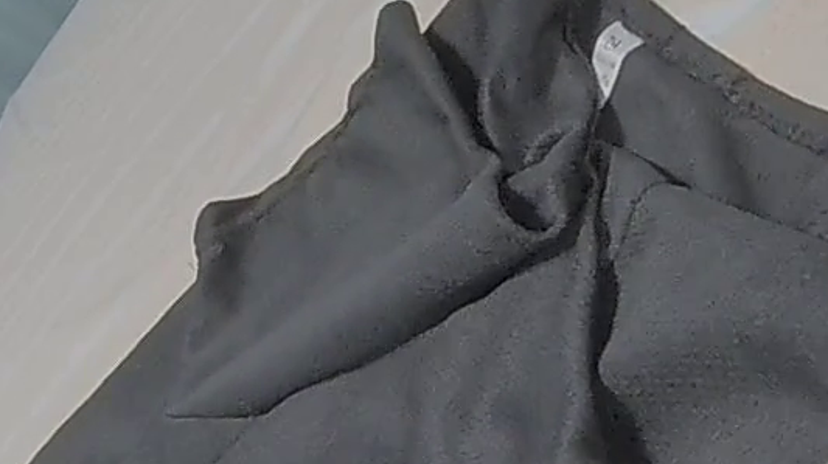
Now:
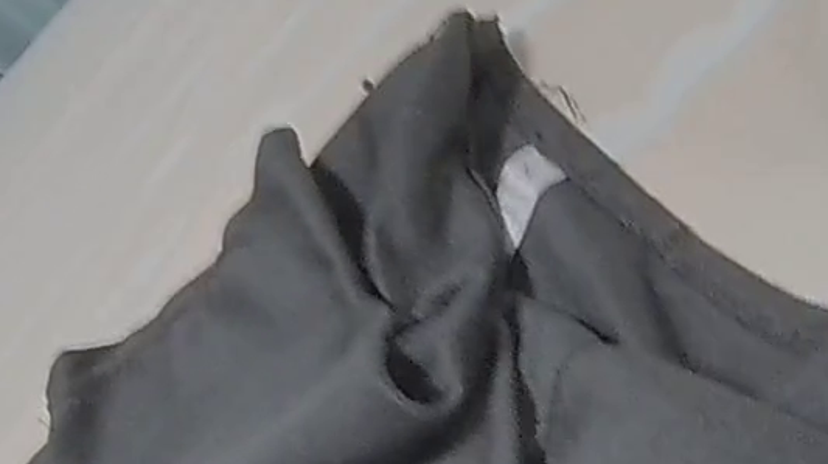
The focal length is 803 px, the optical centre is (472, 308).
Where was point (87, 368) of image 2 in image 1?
[230, 218]
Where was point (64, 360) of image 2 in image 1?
[209, 212]
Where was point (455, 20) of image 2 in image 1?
out of view
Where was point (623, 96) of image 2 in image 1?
out of view
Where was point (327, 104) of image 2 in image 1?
out of view
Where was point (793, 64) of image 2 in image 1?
out of view
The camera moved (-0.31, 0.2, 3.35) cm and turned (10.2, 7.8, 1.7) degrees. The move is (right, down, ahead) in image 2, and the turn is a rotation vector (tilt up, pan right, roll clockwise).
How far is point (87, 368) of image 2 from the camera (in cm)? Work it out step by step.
Match in image 1: (230, 218)
Lens distortion: too large to triangulate
Depth ~ 26.0 cm
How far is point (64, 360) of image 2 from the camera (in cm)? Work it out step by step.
Match in image 1: (209, 212)
Lens distortion: too large to triangulate
Depth ~ 25.8 cm
